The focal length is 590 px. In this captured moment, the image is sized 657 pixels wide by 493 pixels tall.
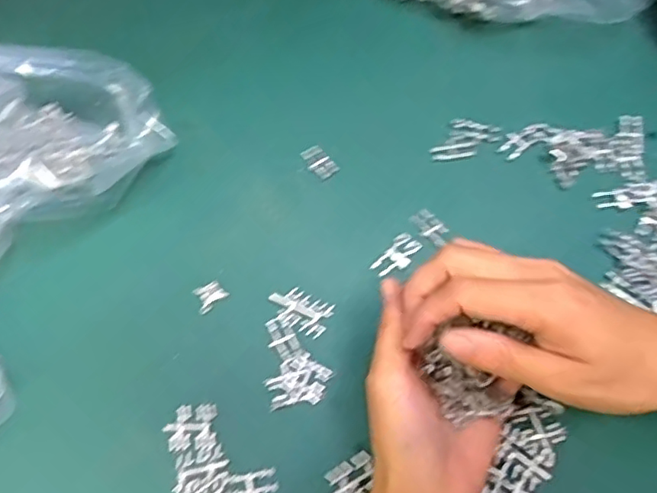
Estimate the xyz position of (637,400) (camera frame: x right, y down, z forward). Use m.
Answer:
(0.131, 0.067, 0.269)

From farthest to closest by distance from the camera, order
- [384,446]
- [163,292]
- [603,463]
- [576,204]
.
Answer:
[576,204]
[163,292]
[603,463]
[384,446]

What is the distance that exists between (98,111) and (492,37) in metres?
0.32

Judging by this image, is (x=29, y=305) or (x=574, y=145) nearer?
(x=29, y=305)

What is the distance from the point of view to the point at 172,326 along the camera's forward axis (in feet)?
1.24

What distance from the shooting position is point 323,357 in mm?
372

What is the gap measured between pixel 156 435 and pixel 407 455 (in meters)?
0.15

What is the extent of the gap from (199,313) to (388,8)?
0.32 m

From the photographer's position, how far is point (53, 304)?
1.221 feet

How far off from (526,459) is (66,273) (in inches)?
12.23

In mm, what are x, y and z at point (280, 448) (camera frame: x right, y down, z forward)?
(-30, 120, 344)

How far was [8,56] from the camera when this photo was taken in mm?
366

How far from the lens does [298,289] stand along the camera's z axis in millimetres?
392

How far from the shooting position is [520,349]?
271 millimetres

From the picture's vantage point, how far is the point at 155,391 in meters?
0.36

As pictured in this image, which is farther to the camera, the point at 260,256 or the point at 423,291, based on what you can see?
the point at 260,256

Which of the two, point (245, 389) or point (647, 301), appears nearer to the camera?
point (245, 389)

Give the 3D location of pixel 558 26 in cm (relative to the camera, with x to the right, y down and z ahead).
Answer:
(17.5, -17.0, 48.5)

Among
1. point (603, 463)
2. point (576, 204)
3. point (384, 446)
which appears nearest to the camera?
point (384, 446)

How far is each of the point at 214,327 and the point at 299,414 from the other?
0.258ft

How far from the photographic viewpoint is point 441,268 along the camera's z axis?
29.2 cm

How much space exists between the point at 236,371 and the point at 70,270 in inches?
5.25

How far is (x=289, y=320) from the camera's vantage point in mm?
381
